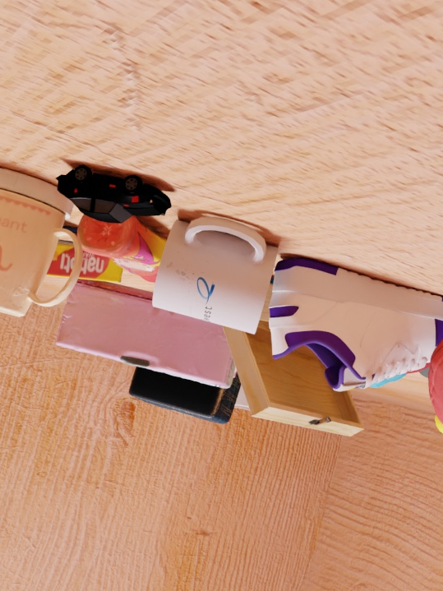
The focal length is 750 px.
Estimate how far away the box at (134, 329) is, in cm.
94.5
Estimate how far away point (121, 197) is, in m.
0.578
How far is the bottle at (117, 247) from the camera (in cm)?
76.8
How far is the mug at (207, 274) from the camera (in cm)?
68.0
